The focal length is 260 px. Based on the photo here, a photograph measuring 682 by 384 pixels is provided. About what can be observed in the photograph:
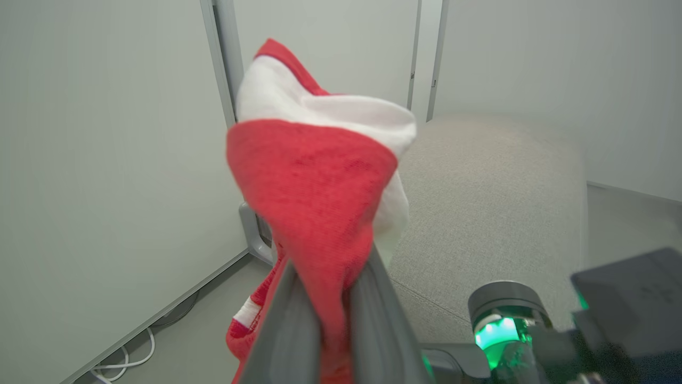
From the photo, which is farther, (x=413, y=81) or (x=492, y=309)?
(x=413, y=81)

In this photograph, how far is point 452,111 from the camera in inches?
50.58

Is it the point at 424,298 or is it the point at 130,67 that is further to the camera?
the point at 130,67

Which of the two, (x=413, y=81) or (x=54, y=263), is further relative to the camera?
(x=413, y=81)

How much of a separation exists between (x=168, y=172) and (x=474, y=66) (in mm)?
1244

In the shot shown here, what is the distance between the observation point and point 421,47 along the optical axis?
122.4 cm

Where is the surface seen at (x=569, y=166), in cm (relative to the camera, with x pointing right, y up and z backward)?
(60.1, 4.7, -66.2)

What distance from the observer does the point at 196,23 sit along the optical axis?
0.527m

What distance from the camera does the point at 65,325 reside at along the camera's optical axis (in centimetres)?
47.2

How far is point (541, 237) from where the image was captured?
0.423 m

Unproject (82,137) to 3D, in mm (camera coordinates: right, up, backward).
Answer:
(-445, 80, -430)

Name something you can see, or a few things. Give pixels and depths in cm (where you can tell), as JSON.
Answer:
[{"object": "white band", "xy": [274, 93]}, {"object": "seat", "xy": [490, 202], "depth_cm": 49.7}]

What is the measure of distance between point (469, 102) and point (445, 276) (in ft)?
3.605

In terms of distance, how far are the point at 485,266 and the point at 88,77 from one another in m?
0.702

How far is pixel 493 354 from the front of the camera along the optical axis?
12.9 centimetres

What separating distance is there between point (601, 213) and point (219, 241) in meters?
1.360

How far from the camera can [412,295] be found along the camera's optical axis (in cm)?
36.8

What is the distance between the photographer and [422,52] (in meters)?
1.231
